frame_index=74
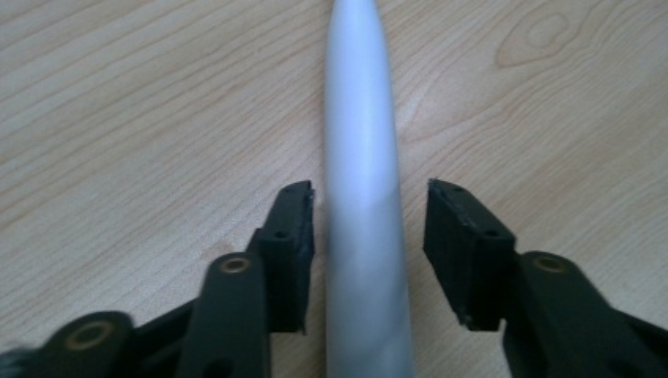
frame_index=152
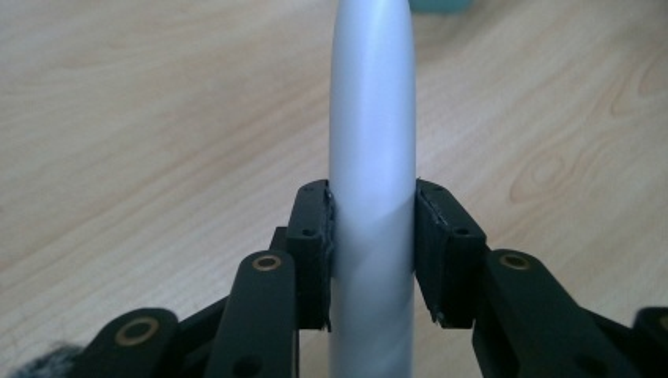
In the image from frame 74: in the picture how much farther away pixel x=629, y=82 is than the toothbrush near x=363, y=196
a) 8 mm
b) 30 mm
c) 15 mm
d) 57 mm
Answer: d) 57 mm
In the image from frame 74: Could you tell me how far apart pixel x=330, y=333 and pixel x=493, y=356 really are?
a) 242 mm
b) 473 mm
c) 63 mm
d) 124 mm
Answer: c) 63 mm
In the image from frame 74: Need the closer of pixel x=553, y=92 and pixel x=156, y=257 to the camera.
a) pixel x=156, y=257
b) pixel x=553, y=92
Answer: a) pixel x=156, y=257
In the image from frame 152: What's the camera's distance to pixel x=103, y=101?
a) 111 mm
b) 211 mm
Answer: b) 211 mm
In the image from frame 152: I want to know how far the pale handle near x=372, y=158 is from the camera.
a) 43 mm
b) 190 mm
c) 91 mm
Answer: c) 91 mm
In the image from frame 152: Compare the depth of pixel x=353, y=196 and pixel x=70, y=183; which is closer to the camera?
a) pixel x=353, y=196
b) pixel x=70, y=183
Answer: a) pixel x=353, y=196
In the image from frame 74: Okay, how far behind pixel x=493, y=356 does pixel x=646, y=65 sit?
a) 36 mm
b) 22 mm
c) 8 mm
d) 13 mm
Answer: a) 36 mm
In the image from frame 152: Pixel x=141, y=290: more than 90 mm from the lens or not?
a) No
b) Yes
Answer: b) Yes
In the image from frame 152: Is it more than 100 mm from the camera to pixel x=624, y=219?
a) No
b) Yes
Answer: b) Yes
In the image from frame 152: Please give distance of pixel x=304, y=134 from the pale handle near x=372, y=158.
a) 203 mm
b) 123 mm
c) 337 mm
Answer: b) 123 mm
